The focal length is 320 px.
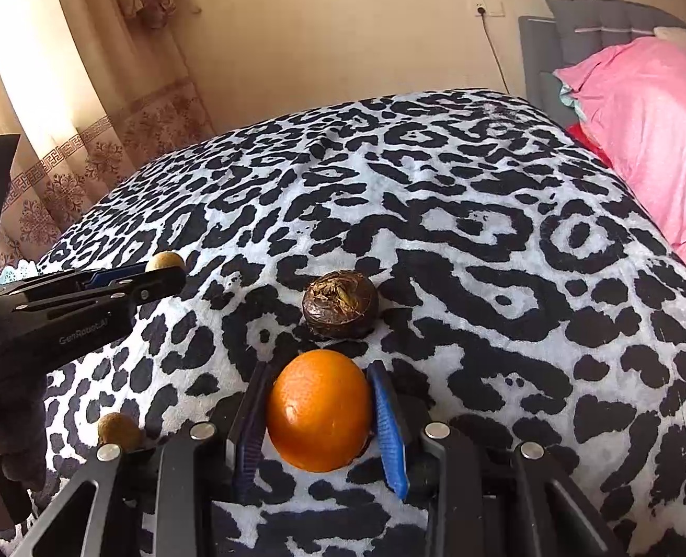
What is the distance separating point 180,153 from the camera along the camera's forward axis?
500 millimetres

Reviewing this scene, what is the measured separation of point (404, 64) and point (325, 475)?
1.642 meters

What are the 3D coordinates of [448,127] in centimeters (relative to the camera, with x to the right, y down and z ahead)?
(12.0, -16.8, 31.9)

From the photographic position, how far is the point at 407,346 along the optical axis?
0.521 feet

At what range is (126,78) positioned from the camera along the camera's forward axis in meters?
0.903

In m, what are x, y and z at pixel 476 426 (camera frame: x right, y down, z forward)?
(0.059, 0.064, 0.122)

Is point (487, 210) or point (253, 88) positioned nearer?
point (487, 210)

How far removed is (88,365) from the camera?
0.198 m

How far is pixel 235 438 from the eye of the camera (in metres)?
0.069

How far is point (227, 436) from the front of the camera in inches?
2.77

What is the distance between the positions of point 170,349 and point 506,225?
0.806ft

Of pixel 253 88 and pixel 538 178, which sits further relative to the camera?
pixel 253 88

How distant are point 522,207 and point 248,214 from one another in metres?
0.230

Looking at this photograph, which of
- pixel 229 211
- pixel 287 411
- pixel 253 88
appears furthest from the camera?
pixel 253 88

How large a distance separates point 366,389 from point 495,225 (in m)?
0.157

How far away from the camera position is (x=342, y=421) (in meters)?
0.092

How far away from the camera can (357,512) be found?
10.7cm

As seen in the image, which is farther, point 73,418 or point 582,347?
point 73,418

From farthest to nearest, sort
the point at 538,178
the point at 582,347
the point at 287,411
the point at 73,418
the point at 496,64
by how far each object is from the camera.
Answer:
the point at 496,64, the point at 538,178, the point at 73,418, the point at 582,347, the point at 287,411

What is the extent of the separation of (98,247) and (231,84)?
4.755 ft

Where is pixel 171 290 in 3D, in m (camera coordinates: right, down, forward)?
(-0.099, 0.006, 0.168)

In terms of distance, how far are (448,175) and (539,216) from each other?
0.284 feet

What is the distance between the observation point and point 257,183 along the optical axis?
316 millimetres
